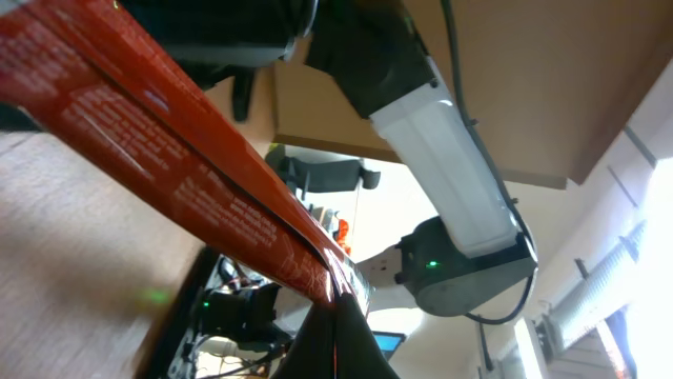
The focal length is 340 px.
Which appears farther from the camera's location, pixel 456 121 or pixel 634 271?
pixel 634 271

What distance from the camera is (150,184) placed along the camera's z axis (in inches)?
2.59

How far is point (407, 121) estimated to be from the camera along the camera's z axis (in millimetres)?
239

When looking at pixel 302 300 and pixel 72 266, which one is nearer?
pixel 72 266

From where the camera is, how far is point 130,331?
0.382 m

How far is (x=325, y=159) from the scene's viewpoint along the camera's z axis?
8.735 ft

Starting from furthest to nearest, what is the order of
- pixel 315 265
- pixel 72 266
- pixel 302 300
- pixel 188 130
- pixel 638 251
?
pixel 638 251, pixel 302 300, pixel 72 266, pixel 315 265, pixel 188 130

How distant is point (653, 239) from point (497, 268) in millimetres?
2588

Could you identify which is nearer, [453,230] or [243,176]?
[243,176]

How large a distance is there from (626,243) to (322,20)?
2917mm

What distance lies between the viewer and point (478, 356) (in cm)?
420.1

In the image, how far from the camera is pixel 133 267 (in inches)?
14.64

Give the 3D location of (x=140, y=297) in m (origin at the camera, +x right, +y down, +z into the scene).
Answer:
(-0.228, 0.124, 0.392)

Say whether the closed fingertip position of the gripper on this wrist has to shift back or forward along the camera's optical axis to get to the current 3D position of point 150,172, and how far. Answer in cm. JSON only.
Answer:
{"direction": "back", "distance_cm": 3.0}

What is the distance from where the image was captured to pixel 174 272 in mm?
464

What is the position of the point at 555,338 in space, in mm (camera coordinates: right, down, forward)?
(1906, 1292, 2950)

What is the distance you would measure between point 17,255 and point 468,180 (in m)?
0.337

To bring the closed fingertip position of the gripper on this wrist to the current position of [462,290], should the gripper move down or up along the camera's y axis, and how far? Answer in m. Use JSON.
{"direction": "down", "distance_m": 0.063}

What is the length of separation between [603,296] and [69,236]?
3149 mm

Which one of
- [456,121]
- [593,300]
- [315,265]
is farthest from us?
[593,300]

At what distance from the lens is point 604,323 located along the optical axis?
2427mm

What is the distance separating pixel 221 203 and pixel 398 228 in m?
3.198

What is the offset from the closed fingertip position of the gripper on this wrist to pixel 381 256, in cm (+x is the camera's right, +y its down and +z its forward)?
(5.3, 4.5, 31.5)

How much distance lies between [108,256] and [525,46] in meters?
0.789

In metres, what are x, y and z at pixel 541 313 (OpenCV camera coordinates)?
(1.976, 1.192, 3.285)

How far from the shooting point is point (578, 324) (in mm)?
2679

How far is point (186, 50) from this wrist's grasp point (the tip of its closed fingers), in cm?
10.0
